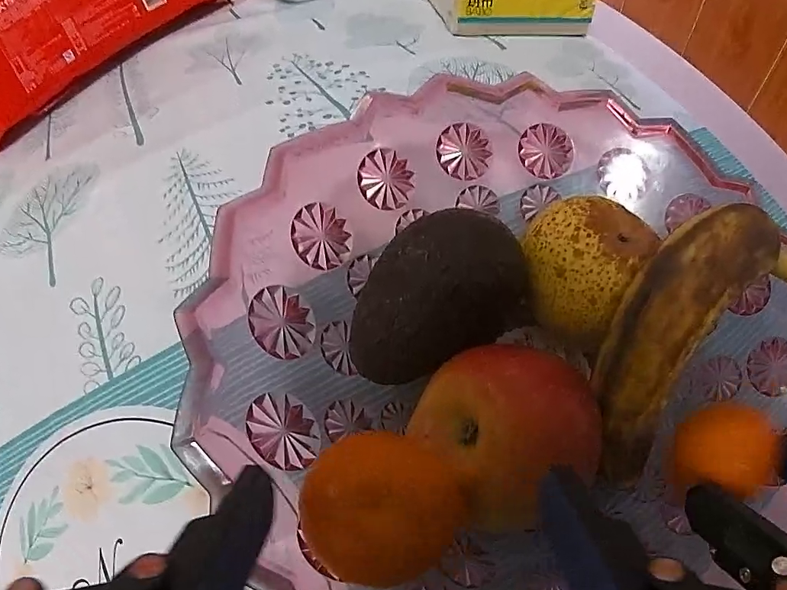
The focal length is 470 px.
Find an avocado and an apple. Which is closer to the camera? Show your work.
Avocado: pixel (444, 289), depth ≈ 16.5 cm
Apple: pixel (508, 414), depth ≈ 14.2 cm
Compare the depths: 14.2 < 16.5
Closer to the camera: apple
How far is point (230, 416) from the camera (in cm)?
14.3
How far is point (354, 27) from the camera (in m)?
0.344
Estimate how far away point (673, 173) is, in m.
0.199
